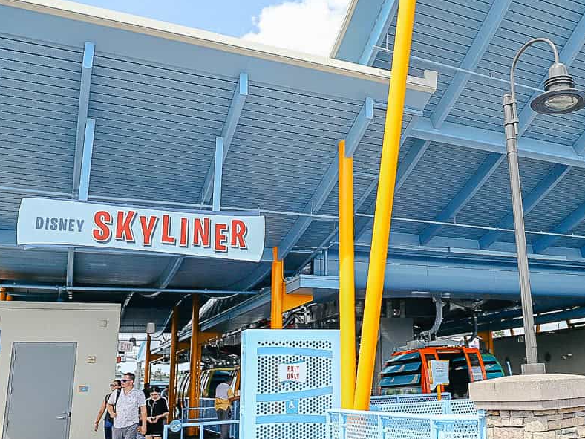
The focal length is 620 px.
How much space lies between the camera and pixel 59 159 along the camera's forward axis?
12.4 m

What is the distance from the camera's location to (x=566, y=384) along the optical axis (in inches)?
229

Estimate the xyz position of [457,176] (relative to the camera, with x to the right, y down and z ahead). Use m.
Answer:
(4.25, -1.11, 15.43)

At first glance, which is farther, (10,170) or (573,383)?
(10,170)

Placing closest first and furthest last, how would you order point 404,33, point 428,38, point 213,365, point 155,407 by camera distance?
point 404,33 < point 428,38 < point 155,407 < point 213,365

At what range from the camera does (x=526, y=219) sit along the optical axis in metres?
17.4

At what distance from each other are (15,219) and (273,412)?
26.7 ft

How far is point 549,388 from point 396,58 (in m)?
6.43

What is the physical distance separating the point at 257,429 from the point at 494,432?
14.0ft

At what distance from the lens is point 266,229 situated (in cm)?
1437

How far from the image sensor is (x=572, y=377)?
20.0 ft

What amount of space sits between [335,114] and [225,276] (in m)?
9.18

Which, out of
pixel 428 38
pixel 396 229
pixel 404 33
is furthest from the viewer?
pixel 396 229

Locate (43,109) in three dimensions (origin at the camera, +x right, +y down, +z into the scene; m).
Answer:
(-3.93, -1.80, 11.12)

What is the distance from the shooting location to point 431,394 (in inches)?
575

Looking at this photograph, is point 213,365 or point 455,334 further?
point 213,365

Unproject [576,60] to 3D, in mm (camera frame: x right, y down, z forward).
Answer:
(6281, -3538, 12885)

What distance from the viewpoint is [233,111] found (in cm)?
1095

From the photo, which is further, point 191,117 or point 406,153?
point 406,153

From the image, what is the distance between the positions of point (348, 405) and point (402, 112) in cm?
482

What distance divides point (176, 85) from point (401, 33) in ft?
12.5

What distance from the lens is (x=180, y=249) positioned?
10.1 metres

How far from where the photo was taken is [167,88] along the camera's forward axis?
1077cm
